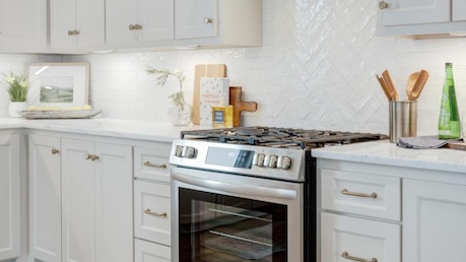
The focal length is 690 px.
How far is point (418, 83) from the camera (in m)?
2.943
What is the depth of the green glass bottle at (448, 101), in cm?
281.4
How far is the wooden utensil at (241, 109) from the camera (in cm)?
377.6
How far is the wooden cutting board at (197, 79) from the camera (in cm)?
397.9
